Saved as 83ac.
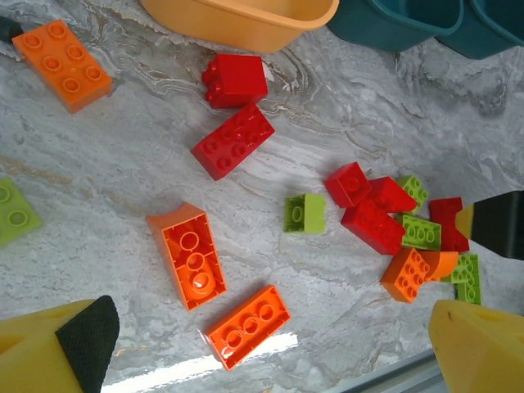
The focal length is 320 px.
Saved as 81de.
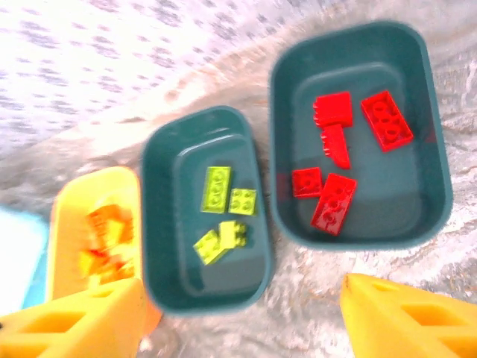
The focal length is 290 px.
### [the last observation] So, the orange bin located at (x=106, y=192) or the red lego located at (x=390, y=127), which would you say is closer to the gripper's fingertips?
The red lego.

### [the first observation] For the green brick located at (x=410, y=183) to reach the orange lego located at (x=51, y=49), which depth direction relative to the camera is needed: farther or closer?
Closer.

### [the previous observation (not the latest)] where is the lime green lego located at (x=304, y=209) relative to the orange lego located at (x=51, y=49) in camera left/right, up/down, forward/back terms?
Right by 166 millimetres / down by 103 millimetres / forward by 60 millimetres.

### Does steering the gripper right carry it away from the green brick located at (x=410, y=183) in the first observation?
No.

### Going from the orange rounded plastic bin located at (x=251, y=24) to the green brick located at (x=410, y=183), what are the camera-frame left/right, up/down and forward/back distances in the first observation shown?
Right by 166 millimetres / down by 112 millimetres / forward by 110 millimetres.

